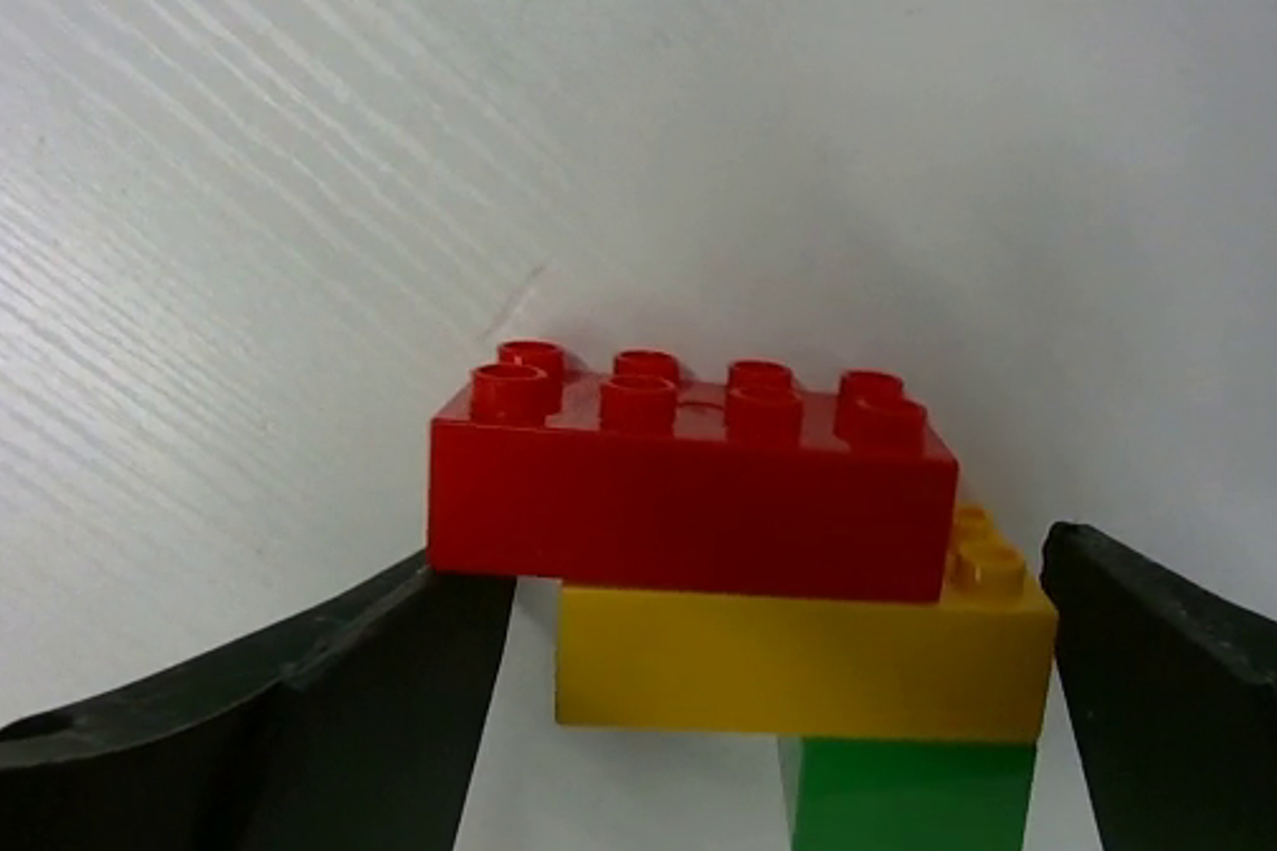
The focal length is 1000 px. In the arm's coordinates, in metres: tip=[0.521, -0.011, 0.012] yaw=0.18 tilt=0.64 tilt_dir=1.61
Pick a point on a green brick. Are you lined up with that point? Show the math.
Green brick: at (867, 801)
Spot straight below the gripper: (771, 543)
Error right in the image ≈ 0.010 m
Error up in the image ≈ -0.023 m
Image right, in the arm's axes = (cos(yaw), sin(yaw)) = (cos(0.18), sin(0.18)) = (0.984, 0.179)
Image up, in the arm's axes = (-sin(yaw), cos(yaw)) = (-0.179, 0.984)
Move = error right × image right + error up × image up = 0.010 × (0.984, 0.179) + (-0.023) × (-0.179, 0.984) = (0.014, -0.021) m
New position = tip + move = (0.521, -0.011) + (0.014, -0.021) = (0.535, -0.032) m
Length of the move = √(0.014² + (-0.021)²) = 0.025 m
Lined up (within 0.02 m)? 0.025 ≥ 0.02, so no
